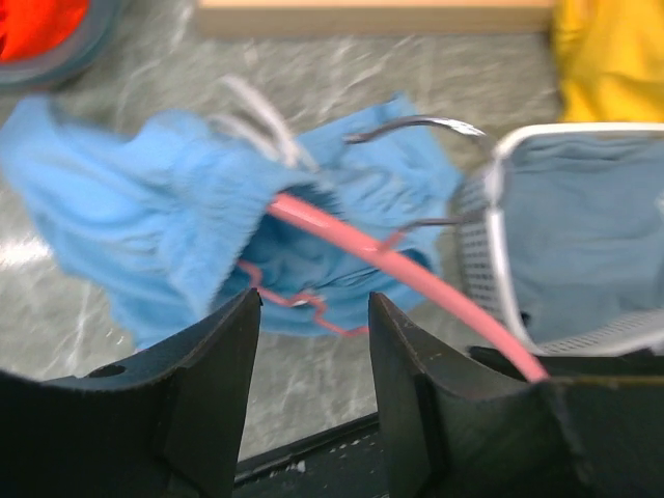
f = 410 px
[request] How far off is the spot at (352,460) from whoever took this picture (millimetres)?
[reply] 397 mm
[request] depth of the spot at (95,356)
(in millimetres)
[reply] 330 mm
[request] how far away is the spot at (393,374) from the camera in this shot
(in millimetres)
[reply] 91 mm
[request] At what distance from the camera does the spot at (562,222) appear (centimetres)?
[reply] 47 cm
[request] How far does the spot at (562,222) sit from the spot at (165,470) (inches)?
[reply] 20 in
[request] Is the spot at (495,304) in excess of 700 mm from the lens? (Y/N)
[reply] N
